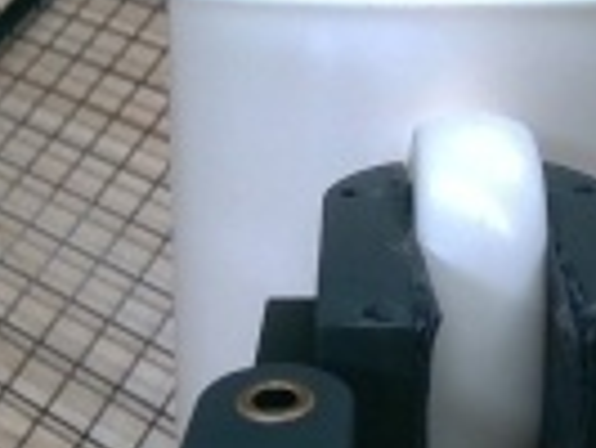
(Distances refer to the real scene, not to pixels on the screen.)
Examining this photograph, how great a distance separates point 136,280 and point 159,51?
0.259 feet

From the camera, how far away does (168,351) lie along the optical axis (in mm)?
239

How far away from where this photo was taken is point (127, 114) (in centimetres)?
28.6

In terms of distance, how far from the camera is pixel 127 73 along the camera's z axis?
0.295m

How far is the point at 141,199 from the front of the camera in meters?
0.267

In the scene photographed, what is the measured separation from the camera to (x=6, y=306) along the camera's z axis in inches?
10.15

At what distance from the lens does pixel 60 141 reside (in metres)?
0.286

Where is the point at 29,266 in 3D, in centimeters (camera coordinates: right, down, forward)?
(-7.0, 1.1, 26.3)

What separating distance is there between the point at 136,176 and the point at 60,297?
0.128 ft

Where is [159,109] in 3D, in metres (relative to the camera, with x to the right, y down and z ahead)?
(-0.039, -0.033, 0.283)

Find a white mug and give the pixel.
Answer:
[445, 100]

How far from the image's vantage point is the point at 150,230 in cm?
26.1

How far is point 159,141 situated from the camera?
0.277 m
